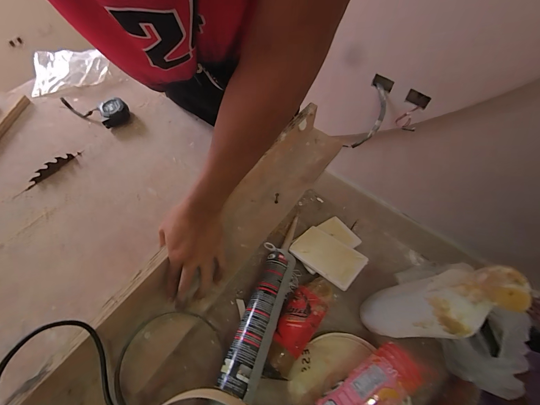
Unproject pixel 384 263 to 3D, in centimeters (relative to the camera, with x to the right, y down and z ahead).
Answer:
(22.2, 11.9, 50.8)

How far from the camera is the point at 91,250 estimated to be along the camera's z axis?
19.38 inches

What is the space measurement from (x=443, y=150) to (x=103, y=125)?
124.7 centimetres

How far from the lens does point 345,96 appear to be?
1033 millimetres

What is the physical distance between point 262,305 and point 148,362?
0.652 feet

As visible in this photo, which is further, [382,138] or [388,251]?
[382,138]

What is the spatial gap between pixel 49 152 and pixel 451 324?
2.681ft

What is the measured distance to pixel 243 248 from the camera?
1.606 feet

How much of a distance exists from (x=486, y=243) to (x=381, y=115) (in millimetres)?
625

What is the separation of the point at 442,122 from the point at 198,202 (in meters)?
1.17

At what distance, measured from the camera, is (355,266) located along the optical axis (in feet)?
1.47

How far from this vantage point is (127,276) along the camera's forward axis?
0.47 meters

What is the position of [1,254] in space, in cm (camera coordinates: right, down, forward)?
(-51.1, 10.0, 48.1)

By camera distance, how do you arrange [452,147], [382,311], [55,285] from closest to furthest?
[382,311] → [55,285] → [452,147]

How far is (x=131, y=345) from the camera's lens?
1.314ft

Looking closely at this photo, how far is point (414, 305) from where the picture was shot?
0.31m

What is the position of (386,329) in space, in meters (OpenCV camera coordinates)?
(0.164, 0.178, 0.367)

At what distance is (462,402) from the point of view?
901mm

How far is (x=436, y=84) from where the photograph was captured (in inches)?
34.93

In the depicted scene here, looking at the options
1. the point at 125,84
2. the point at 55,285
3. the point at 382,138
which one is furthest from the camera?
the point at 382,138

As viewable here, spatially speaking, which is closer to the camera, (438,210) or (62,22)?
(438,210)

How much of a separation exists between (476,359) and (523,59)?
0.77m

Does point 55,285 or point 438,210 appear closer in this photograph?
point 55,285
